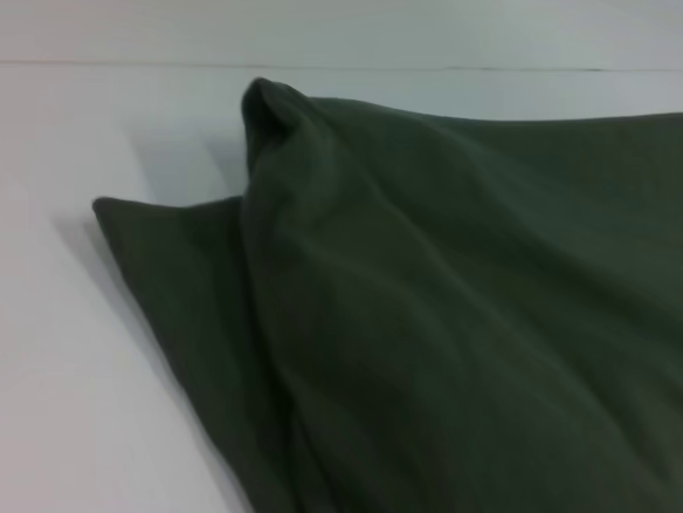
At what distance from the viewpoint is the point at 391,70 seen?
452 mm

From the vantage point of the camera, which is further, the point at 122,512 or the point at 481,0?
the point at 481,0

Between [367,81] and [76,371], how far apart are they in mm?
269

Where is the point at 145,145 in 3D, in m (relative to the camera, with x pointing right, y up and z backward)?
(-0.089, 0.051, -0.325)

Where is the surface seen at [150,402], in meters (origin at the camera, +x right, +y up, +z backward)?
(-0.062, -0.047, -0.230)

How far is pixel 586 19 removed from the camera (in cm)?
62.3

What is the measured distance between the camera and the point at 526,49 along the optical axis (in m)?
0.540

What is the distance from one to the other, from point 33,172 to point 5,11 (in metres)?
0.132

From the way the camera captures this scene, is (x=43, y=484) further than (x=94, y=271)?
No

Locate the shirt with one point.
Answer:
[461,327]

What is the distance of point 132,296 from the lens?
10.20 inches

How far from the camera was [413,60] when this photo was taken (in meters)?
0.471

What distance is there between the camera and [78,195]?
28.9 centimetres

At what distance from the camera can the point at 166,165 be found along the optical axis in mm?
319

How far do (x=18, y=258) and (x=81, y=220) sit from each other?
30 mm

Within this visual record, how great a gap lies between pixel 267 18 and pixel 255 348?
0.891 ft

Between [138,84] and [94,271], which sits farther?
[138,84]

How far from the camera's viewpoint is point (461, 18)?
0.542 metres
